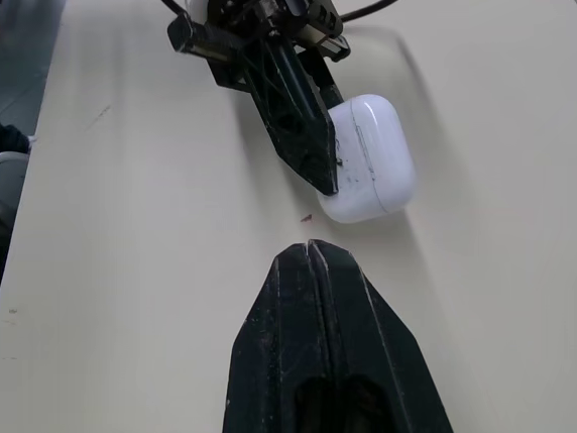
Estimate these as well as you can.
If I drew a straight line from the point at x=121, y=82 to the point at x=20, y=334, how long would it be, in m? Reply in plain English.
About 0.173 meters, straight-line.

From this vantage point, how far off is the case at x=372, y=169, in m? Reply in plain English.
The case at x=372, y=169 sits about 0.166 meters away.

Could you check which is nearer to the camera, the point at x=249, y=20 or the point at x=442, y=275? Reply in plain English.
The point at x=249, y=20 is closer to the camera.

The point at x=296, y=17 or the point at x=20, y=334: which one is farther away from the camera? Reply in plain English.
The point at x=20, y=334.

